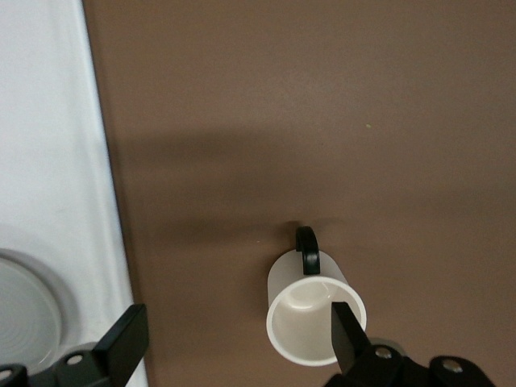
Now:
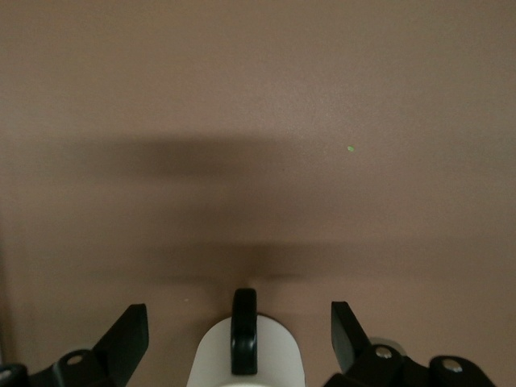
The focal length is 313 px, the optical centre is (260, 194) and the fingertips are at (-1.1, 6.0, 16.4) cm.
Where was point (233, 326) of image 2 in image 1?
[302, 247]
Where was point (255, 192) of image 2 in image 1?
[300, 162]
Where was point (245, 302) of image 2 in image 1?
[307, 233]
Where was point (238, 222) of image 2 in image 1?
[290, 184]
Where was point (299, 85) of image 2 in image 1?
[317, 77]
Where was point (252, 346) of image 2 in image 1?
[316, 258]
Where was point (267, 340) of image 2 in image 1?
[324, 258]
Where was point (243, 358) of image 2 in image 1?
[310, 265]
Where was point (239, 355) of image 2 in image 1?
[307, 263]
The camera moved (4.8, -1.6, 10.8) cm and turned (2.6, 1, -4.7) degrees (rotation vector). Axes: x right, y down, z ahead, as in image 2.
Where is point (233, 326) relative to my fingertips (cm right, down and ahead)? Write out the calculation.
In image 1: (302, 247)
Lens distortion: small
Without the rotation = (302, 247) rotated by (-2.6, -1, 4.7) degrees = (292, 265)
Disparity in y = 265 − 326 = -61 px
Pixels from centre = 265 − 194 = 71 px
Depth = (focal length × move down − pixels from centre × move ahead) / disparity = (313 × (-1.6) − 71 × 10.8) / (-61) = (-500.8 − 766.8) / (-61) = -1267.6 / (-61) = 20.8 cm
Right of the camera = (x − centre x) × depth / focal length = (233 − 260) × 20.8 / 313 = -1.8 cm
Down from the camera = (y − centre y) × depth / focal length = (326 − 194) × 20.8 / 313 = 8.8 cm
From the fingertips = (right, down, depth) − fingertips = (-1.8, 8.8, 20.8) − (-1.1, 6.0, 16.4) = (-0.7, 2.8, 4.4) cm
Would closing now pinch that exact spot? no
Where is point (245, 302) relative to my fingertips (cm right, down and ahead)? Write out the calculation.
In image 1: (307, 233)
Lens distortion: small
Without the rotation = (307, 233) rotated by (-2.6, -1, 4.7) degrees = (298, 251)
Disparity in x = 298 − 245 = 53 px
Pixels from centre = 298 − 260 = 38 px
Depth = (focal length × move right − pixels from centre × move ahead) / disparity = (313 × 4.8 − 38 × 10.8) / 53 = (1502.4 − 410.4) / 53 = 1092 / 53 = 20.6 cm
Right of the camera = (x − centre x) × depth / focal length = (245 − 260) × 20.6 / 313 = -1.0 cm
Down from the camera = (y − centre y) × depth / focal length = (302 − 194) × 20.6 / 313 = 7.1 cm
From the fingertips = (right, down, depth) − fingertips = (-1.0, 7.1, 20.6) − (-1.1, 6.0, 16.4) = (0.1, 1.1, 4.2) cm
Would closing now pinch that exact spot? no
